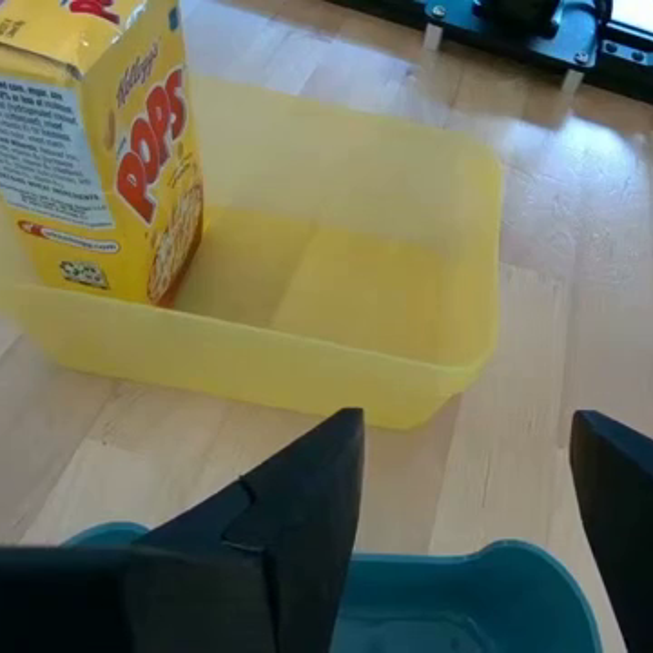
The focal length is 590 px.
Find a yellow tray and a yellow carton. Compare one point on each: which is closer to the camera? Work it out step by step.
Yellow tray: at (336, 314), depth ≈ 28.1 cm
Yellow carton: at (62, 71), depth ≈ 15.6 cm
Comparison: 15.6 < 28.1
Closer to the camera: yellow carton
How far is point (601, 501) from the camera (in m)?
0.091
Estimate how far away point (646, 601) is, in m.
0.078
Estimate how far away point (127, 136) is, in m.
0.191
